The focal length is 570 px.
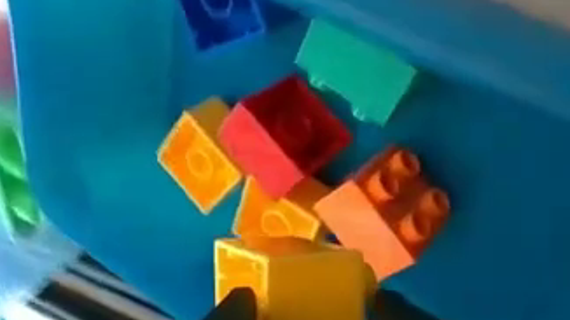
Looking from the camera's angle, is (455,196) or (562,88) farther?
(455,196)

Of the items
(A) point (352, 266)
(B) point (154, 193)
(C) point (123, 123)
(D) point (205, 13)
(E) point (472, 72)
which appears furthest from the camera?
(B) point (154, 193)

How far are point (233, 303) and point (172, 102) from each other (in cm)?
16.8

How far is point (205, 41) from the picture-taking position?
8.16 inches

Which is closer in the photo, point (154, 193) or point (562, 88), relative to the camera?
point (562, 88)

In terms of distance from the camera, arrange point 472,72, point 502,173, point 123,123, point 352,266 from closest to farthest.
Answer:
point 352,266, point 472,72, point 502,173, point 123,123

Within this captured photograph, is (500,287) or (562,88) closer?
(562,88)

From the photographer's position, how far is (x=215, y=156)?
21.1 centimetres

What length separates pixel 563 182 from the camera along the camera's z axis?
17.3cm

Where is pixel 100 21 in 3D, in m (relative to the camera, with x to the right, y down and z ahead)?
(-0.067, -0.050, 0.206)

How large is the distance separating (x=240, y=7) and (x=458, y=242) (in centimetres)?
11.0

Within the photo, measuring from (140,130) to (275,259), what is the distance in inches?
6.58

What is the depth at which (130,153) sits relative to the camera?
24.8 centimetres

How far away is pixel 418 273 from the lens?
0.216 metres

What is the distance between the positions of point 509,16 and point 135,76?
0.465 ft

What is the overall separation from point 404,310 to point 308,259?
0.72 inches

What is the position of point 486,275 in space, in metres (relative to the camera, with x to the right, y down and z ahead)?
(0.070, 0.041, 0.200)

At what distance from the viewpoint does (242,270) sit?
0.108 m

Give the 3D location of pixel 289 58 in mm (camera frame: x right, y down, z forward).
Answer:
(1, -36, 207)

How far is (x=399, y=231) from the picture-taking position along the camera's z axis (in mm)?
176

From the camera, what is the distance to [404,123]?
0.195m

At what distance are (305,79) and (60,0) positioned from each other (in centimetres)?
8.7

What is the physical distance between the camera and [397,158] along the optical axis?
18.4 centimetres
